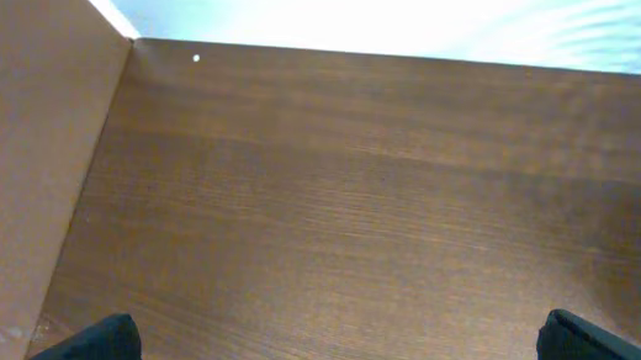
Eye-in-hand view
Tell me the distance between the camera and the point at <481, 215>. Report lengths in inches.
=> The estimated depth of the point at <481, 215> from the camera is 18.2 inches.
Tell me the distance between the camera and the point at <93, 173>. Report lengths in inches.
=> The estimated depth of the point at <93, 173> from the camera is 22.3 inches.
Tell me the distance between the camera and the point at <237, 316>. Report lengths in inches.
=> The estimated depth of the point at <237, 316> from the camera is 18.6 inches.
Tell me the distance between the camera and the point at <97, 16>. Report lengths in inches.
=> The estimated depth of the point at <97, 16> from the camera is 22.3 inches.
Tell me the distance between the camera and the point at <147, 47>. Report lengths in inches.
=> The estimated depth of the point at <147, 47> from the camera is 24.5 inches.
